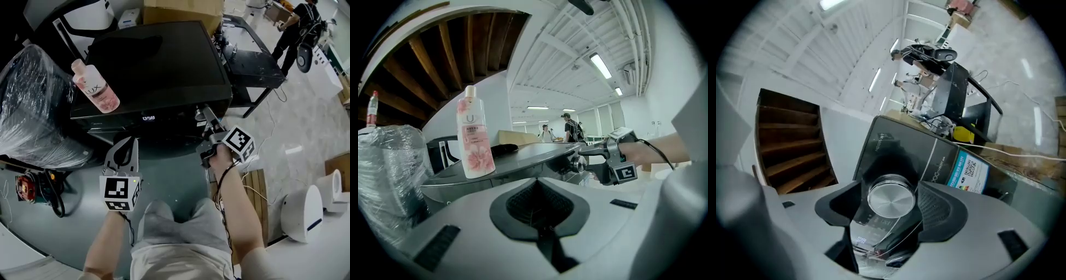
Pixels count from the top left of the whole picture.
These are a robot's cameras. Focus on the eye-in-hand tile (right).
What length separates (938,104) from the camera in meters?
0.591

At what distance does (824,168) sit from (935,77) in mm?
5143

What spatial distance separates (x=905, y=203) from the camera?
80 mm

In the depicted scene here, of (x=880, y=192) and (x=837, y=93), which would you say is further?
(x=837, y=93)

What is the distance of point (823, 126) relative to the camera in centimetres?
146.3

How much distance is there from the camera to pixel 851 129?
153.4cm

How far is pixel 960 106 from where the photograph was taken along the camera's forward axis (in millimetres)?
465

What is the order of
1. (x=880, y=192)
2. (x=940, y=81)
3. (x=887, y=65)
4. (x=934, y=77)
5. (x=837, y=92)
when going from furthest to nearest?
(x=887, y=65) → (x=934, y=77) → (x=837, y=92) → (x=940, y=81) → (x=880, y=192)

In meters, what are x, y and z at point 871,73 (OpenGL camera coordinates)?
(-0.771, 2.799, -2.905)

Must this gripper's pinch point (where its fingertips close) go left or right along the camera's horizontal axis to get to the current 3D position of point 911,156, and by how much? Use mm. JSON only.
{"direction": "right", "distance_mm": 33}

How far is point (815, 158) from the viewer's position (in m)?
1.145

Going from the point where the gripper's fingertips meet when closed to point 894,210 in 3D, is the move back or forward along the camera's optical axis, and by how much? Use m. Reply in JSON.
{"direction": "back", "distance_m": 0.026}

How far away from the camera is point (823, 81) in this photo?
126.9 centimetres

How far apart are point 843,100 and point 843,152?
149.6 centimetres

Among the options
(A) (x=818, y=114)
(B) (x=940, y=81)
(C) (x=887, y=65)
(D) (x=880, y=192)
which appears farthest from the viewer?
(C) (x=887, y=65)

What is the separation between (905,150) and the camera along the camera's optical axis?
98 mm

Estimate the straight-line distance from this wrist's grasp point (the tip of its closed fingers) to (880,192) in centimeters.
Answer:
2.5

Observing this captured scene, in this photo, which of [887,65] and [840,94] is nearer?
[840,94]

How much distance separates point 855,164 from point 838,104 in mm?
1556

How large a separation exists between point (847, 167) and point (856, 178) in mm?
1730

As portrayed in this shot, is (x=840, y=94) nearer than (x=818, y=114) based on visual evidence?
No

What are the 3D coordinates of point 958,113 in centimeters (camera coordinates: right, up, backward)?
(48.6, 18.6, -47.2)

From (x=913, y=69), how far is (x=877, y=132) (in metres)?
6.685

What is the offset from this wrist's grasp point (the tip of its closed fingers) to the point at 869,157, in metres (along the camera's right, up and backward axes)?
(-0.021, 0.029, -0.002)

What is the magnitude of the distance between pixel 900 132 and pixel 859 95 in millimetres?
3599

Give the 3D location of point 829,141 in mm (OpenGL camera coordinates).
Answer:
(-1239, -45, -1479)

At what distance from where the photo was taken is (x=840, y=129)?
151.4cm
